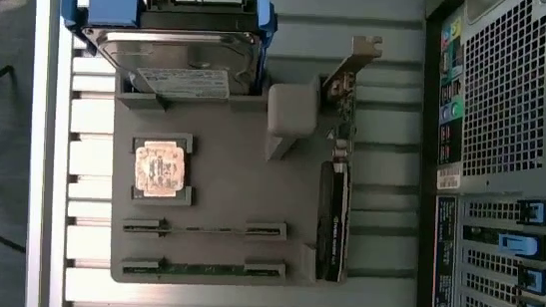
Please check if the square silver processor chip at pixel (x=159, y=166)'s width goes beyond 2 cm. Yep.
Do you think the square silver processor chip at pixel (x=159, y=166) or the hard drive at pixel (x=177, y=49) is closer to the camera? hard drive
